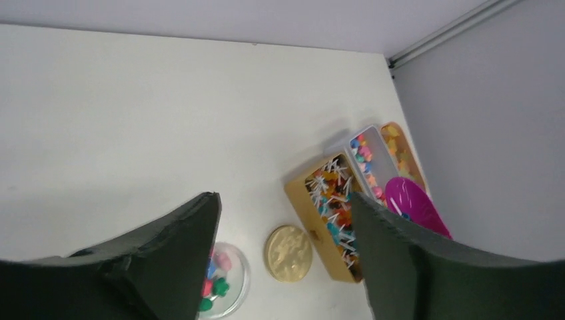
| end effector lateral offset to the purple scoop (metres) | right: 0.144 |
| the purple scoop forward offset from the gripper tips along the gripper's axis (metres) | 0.091 |
